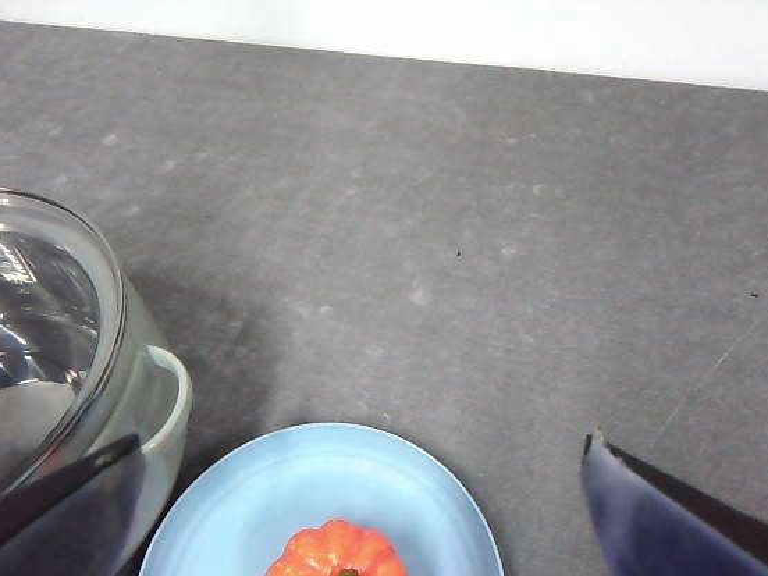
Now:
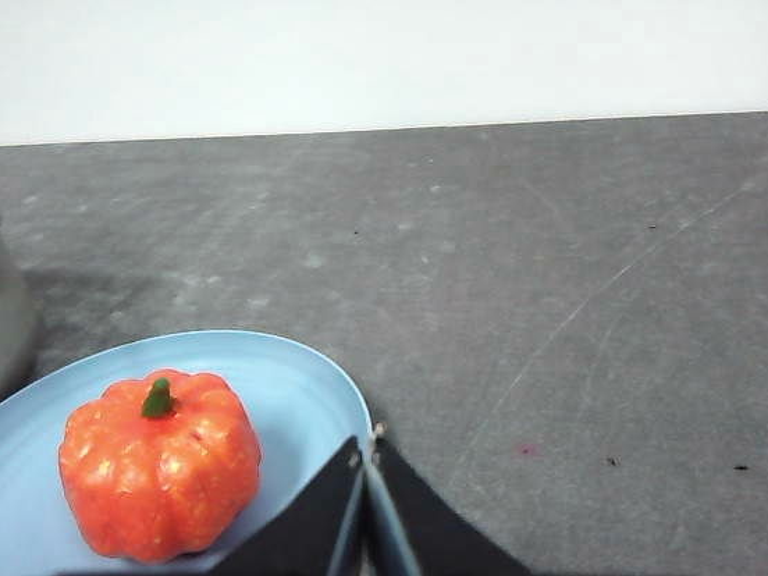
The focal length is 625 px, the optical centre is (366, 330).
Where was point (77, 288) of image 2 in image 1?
[194, 305]
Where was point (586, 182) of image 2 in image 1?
[695, 207]
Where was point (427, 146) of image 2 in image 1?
[528, 107]
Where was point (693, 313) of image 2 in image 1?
out of view
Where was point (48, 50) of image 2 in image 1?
out of view
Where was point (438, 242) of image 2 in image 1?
[543, 285]
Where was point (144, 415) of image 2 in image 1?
out of view
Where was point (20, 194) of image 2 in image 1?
[95, 128]
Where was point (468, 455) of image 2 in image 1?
out of view
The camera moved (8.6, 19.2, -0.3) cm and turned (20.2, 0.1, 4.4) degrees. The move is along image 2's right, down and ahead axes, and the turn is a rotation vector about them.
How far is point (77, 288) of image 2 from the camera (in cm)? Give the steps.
Same point in image 1: (194, 305)
Lens distortion: small
Without the rotation = (194, 305) rotated by (-20.2, -0.1, -4.4) degrees = (191, 546)
Parallax in y = 546 - 288 = 258 px
Pixels from centre = 546 - 330 = 216 px
Depth = (focal length * move down - pixels from centre * move ahead) / parallax = (625 * 19.2 - 216 * (-0.3)) / 258 = (12000 - (-64.8)) / 258 = 12064.8 / 258 = 46.8 cm
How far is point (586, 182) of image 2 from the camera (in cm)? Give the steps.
Same point in image 1: (695, 207)
Lens distortion: small
Without the rotation = (695, 207) rotated by (-20.2, -0.1, -4.4) degrees = (687, 405)
Parallax in y = 405 - 182 = 223 px
Pixels from centre = 405 - 330 = 75 px
Depth = (focal length * move down - pixels from centre * move ahead) / parallax = (625 * 19.2 - 75 * (-0.3)) / 223 = (12000 - (-22.5)) / 223 = 12022.5 / 223 = 53.9 cm
